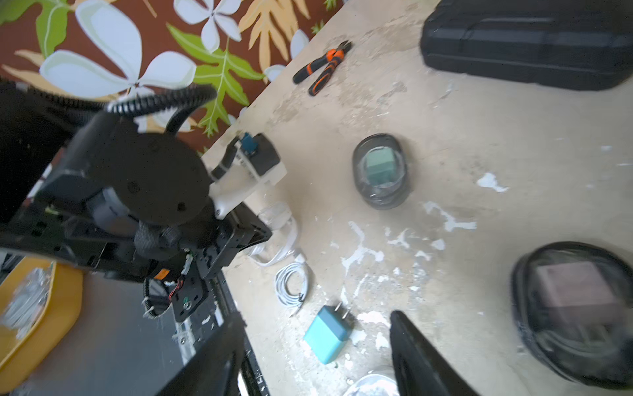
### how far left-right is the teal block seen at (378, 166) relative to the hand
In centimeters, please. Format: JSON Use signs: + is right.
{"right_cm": 9}

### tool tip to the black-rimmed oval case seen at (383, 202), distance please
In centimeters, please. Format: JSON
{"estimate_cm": 24}

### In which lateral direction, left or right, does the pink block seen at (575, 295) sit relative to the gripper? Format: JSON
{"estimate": "right"}

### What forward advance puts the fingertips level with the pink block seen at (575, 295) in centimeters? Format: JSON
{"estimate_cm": 7}

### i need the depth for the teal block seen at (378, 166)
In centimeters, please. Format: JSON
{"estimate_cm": 32}

